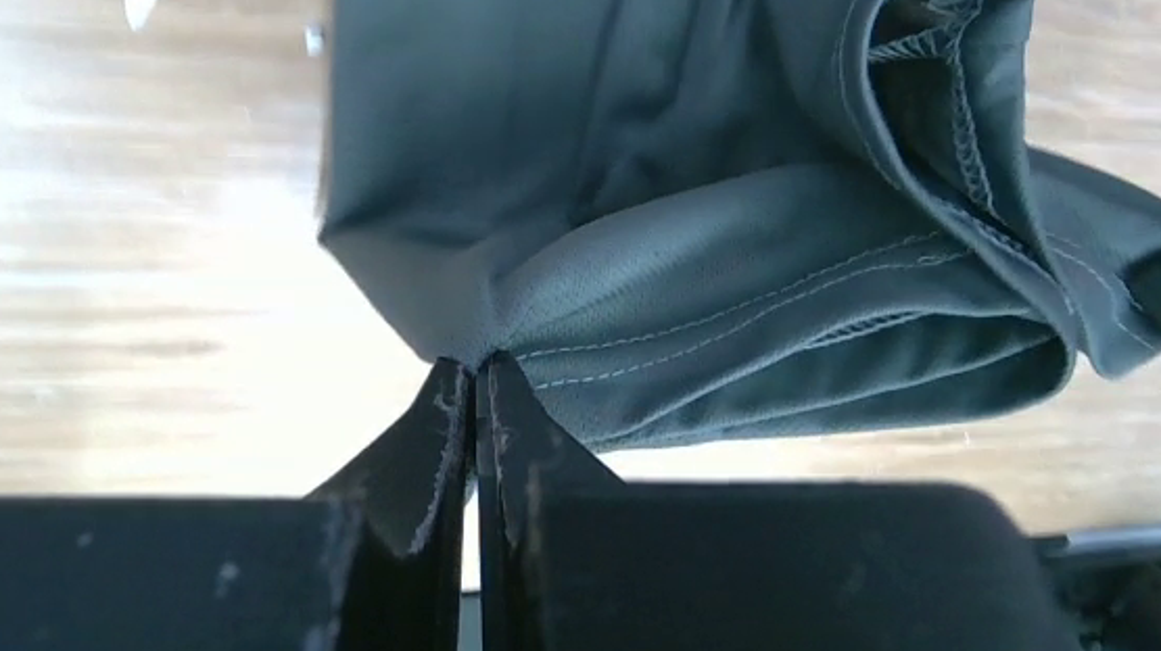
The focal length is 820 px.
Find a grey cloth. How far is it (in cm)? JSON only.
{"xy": [677, 142], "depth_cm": 24.9}
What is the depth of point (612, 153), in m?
0.254
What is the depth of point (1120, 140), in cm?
31.8
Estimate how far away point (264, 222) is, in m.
0.249
